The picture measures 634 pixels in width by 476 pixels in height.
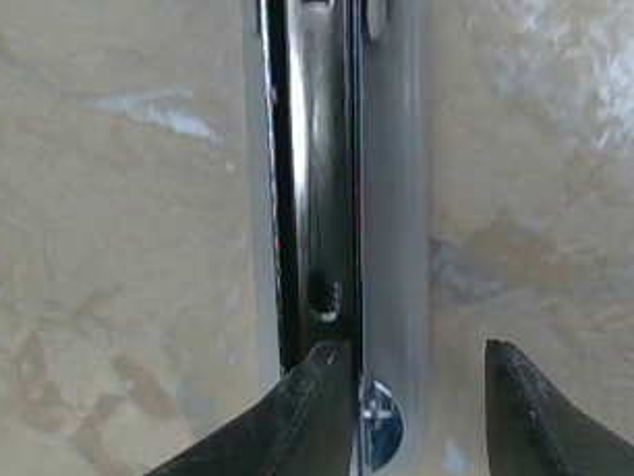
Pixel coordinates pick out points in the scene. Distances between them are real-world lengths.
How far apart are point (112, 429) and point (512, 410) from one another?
122 mm

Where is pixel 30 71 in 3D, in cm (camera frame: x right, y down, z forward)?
(-5.6, -3.3, 17.0)

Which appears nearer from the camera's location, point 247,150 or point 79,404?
point 247,150

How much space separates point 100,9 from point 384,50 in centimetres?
5.7

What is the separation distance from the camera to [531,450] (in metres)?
0.090

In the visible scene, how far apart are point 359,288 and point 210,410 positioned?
6.5 centimetres

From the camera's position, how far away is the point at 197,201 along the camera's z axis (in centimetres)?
17.5

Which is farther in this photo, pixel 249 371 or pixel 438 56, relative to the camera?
pixel 249 371

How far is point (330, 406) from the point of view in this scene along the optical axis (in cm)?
11.7

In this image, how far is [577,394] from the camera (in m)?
0.177

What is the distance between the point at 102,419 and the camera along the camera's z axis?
19.9 centimetres

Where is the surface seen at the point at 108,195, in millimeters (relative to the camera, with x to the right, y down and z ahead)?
(-43, -9, 177)

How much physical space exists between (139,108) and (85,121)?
0.012 m

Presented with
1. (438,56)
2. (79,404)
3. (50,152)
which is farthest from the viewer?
(79,404)

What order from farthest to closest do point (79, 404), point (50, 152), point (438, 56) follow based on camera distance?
point (79, 404) > point (50, 152) > point (438, 56)

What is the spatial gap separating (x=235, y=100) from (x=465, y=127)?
0.150 feet

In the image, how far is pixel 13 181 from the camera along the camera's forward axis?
0.180 metres

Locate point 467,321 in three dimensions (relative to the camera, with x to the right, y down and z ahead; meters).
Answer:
(0.033, 0.018, 0.175)

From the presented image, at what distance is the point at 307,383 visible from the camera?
0.118 metres

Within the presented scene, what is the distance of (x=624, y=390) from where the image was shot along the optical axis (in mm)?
175

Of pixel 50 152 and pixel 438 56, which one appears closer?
pixel 438 56

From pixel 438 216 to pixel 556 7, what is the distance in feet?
0.154

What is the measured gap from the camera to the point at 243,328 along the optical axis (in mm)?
184
